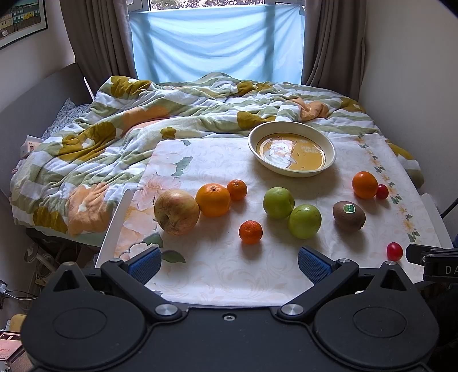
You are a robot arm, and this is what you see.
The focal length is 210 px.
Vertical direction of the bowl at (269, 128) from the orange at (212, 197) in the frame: up
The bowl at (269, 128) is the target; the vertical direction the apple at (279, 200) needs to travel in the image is up.
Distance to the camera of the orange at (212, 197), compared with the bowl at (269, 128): closer.
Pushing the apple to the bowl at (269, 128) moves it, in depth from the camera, farther
